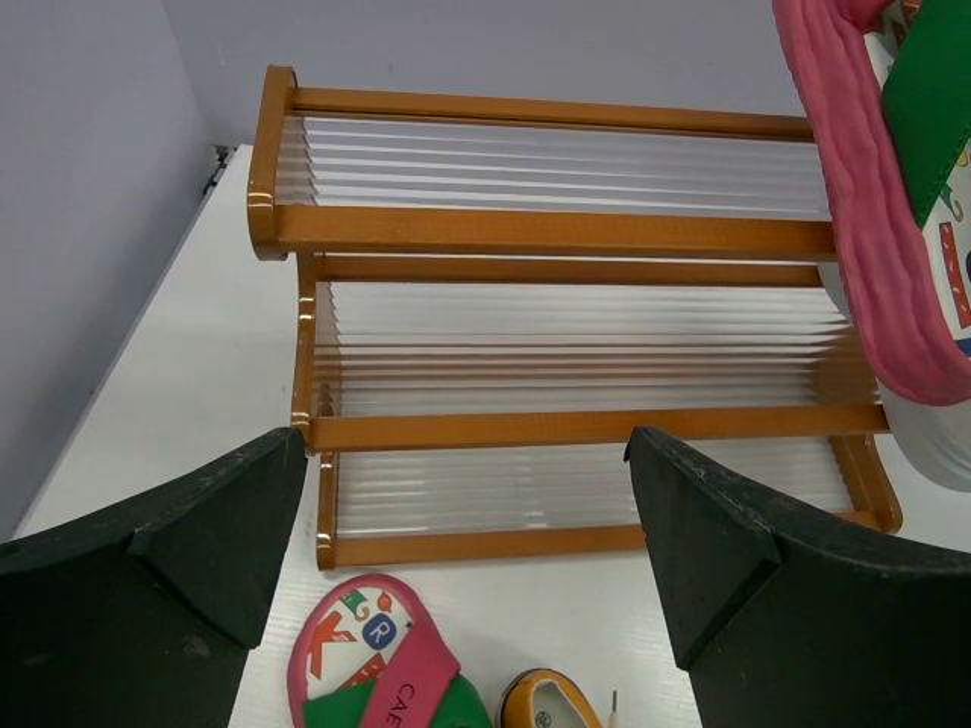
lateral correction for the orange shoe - Right
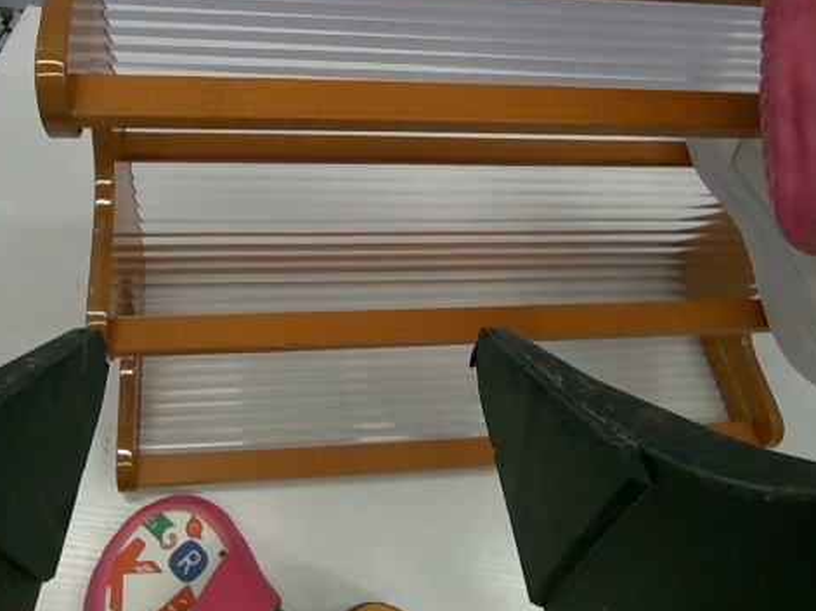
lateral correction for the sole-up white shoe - Right
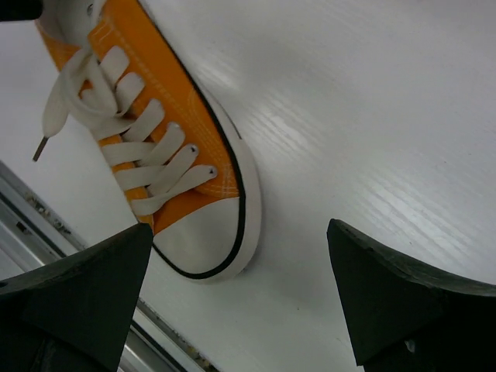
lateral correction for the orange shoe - Left
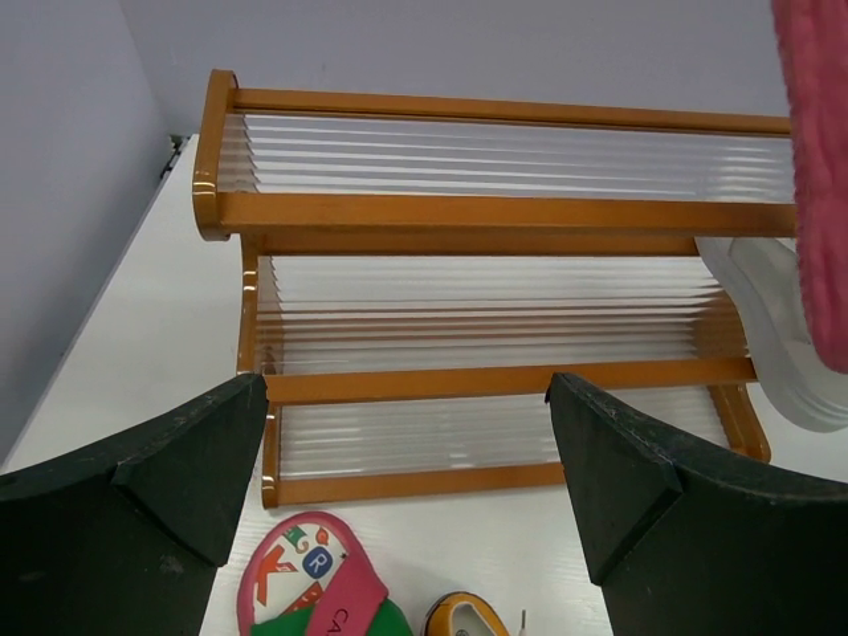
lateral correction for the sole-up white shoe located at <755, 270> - Right
